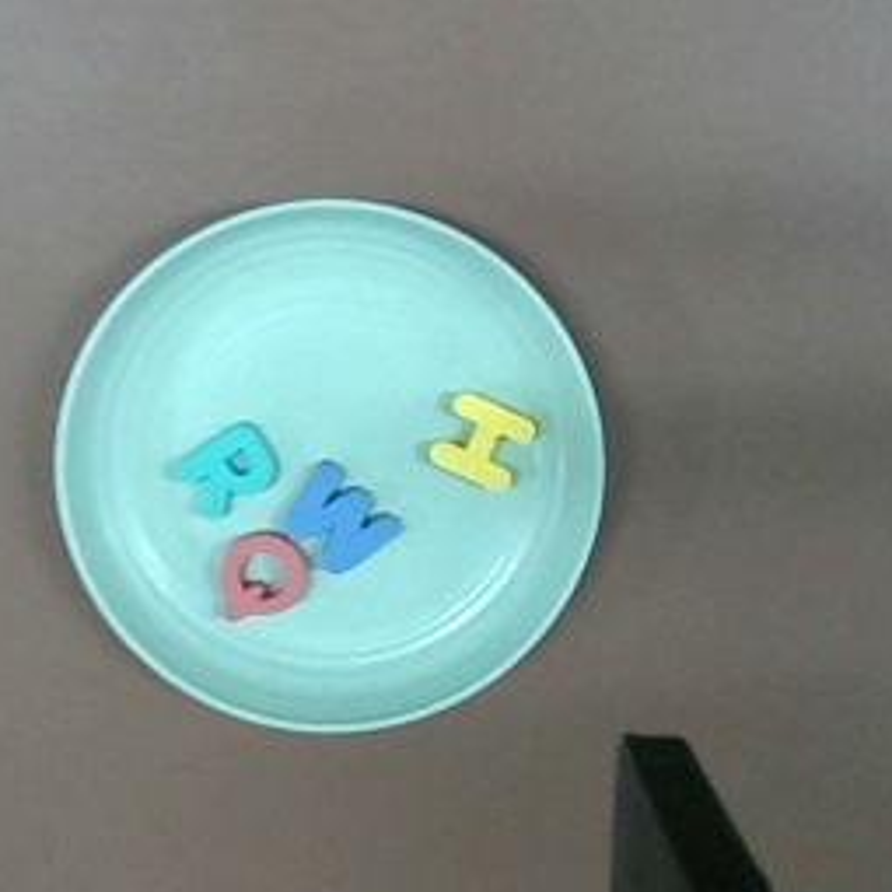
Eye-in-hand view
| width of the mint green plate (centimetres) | 20.0 |
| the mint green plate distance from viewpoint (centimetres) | 51.1 |
